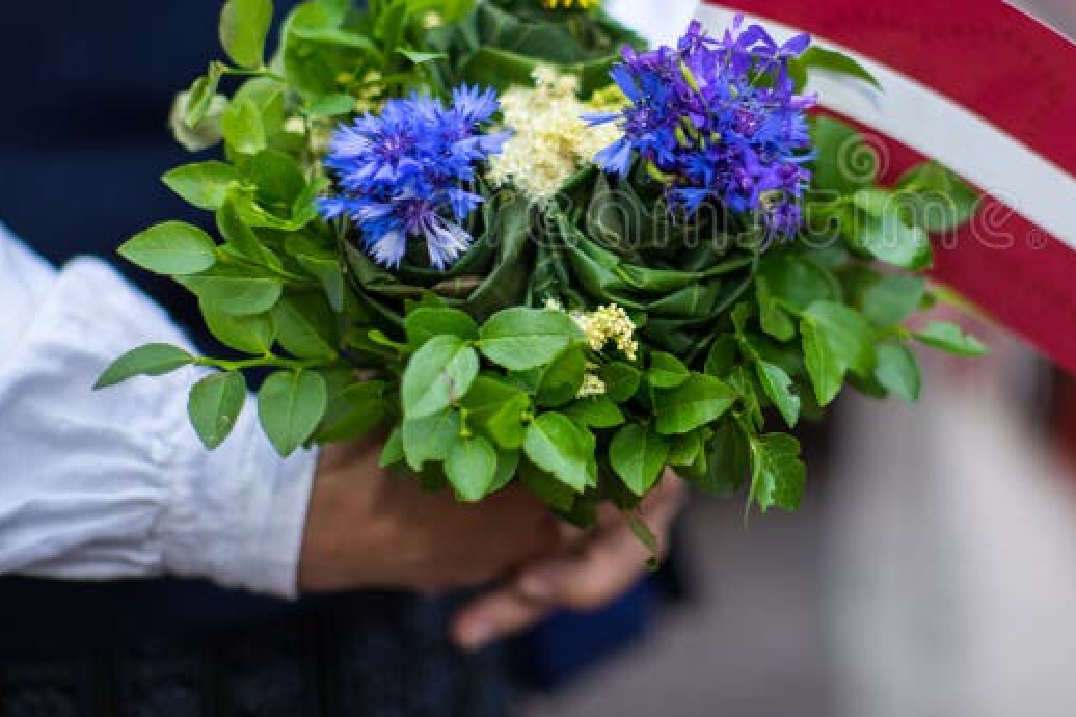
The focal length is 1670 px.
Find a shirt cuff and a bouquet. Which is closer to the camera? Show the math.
Shirt cuff: pixel (237, 510), depth ≈ 50.8 cm
Bouquet: pixel (534, 217), depth ≈ 45.3 cm
Comparison: 45.3 < 50.8
Closer to the camera: bouquet
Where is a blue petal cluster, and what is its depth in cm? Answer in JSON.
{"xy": [717, 123], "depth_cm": 42.8}
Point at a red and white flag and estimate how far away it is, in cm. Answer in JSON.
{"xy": [1035, 146], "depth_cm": 48.1}
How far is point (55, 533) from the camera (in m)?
0.489
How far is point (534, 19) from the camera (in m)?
0.491
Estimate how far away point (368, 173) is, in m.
0.426
